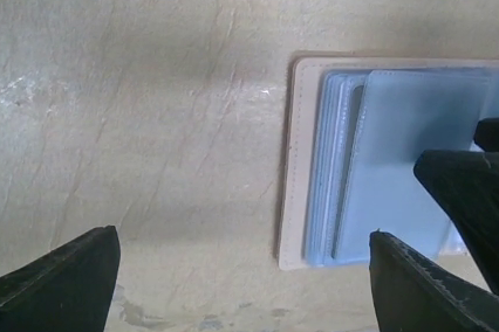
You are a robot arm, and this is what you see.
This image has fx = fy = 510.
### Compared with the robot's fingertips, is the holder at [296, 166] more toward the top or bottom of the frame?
The holder at [296, 166] is closer to the top edge than the robot's fingertips.

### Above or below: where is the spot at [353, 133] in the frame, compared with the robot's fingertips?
In the frame, the spot at [353, 133] is above the robot's fingertips.

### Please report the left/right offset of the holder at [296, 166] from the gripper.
Compared with the fingertips, the holder at [296, 166] sits off to the side by 0.021 m to the right.

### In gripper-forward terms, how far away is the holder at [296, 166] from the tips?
Ignoring sideways offset, the holder at [296, 166] is ahead of the fingertips along the gripper's pointing direction by 0.066 m.

